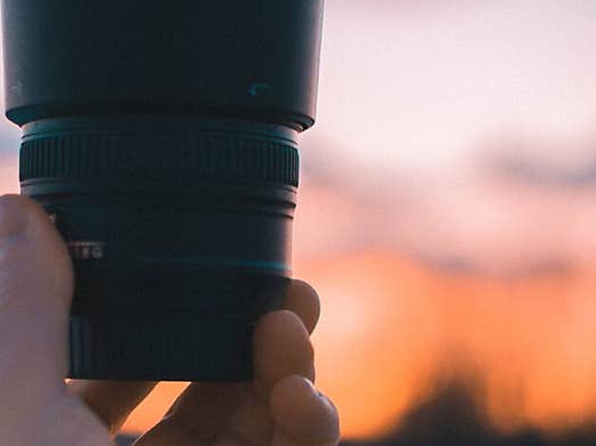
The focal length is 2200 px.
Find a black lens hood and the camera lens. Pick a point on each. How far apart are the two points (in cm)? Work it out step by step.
Black lens hood: at (161, 44), depth ≈ 52.4 cm
Camera lens: at (165, 150), depth ≈ 53.2 cm
Offset in the image plane ≈ 2.4 cm
Depth offset = 53.2 - 52.4 = 0.8 cm
Total distance = √(offset in the image plane² + depth offset²) = √(2.4² + 0.8²) = 2.5 cm
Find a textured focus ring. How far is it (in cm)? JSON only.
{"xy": [157, 157], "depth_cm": 53.2}
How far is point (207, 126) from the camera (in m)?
0.535
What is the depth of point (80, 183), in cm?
53.6
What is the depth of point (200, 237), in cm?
53.8
